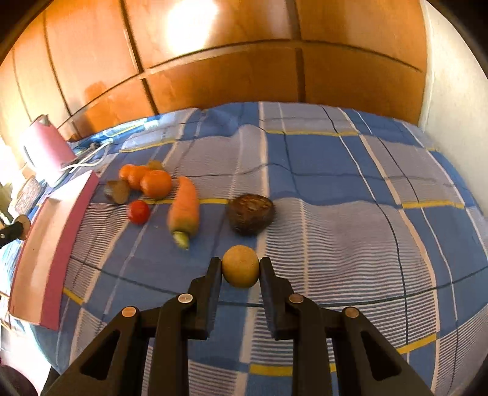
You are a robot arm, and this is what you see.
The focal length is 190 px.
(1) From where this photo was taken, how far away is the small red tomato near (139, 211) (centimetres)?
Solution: The camera is 19 centimetres from the small red tomato near (139, 211).
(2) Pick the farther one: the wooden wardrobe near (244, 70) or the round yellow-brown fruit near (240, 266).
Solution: The wooden wardrobe.
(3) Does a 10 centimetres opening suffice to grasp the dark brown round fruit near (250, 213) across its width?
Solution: Yes.
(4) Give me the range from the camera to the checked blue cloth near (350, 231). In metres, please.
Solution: Depth: 0.15 metres.
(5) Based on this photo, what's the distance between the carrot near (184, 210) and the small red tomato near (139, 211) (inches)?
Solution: I'd say 3 inches.
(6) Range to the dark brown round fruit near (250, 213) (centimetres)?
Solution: Approximately 16 centimetres.
